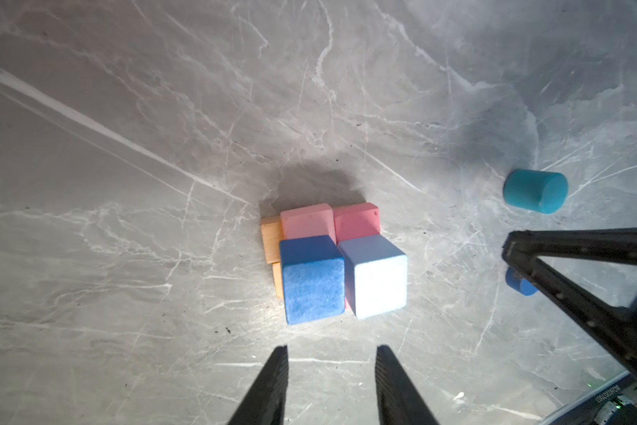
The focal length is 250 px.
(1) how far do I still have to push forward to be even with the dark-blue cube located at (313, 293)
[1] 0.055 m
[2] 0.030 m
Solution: 2
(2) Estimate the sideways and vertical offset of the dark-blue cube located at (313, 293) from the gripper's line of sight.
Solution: left by 0.008 m and up by 0.004 m
